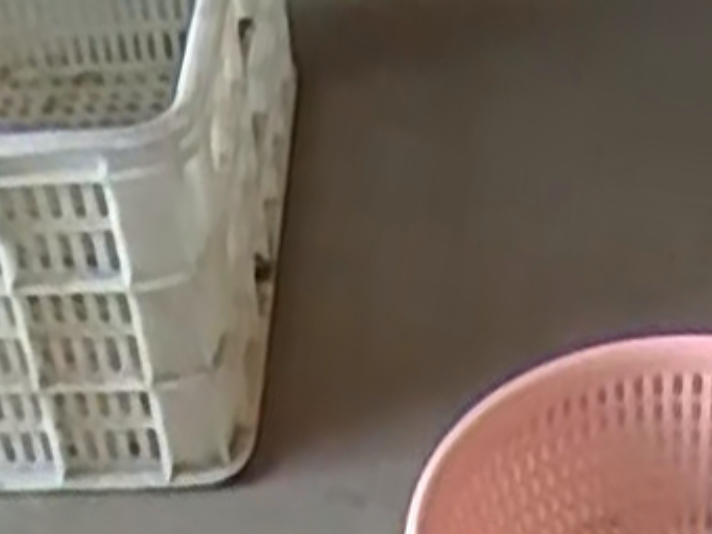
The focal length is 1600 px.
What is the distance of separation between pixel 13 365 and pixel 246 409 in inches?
6.51

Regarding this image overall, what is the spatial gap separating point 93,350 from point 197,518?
142 mm

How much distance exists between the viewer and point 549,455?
37.16 inches

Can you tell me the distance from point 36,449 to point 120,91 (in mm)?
476

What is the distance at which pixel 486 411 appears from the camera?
0.905 m

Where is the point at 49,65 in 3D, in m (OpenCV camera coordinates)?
(-0.278, -0.182, 1.435)

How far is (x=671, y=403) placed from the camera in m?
0.944

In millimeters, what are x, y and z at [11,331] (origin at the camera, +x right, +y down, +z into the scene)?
(-210, 40, 964)

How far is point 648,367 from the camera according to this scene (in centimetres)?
92.8

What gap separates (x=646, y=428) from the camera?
3.119ft

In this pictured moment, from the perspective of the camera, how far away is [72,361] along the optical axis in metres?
0.976

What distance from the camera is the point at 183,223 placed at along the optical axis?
0.915 m

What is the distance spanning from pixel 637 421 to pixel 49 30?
706mm

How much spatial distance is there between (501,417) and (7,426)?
328mm

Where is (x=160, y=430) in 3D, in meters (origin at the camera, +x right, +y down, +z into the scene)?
(-0.125, 0.105, 1.019)

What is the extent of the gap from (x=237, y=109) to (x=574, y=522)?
342mm

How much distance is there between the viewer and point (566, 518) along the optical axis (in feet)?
3.155

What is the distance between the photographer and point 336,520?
3.386 feet
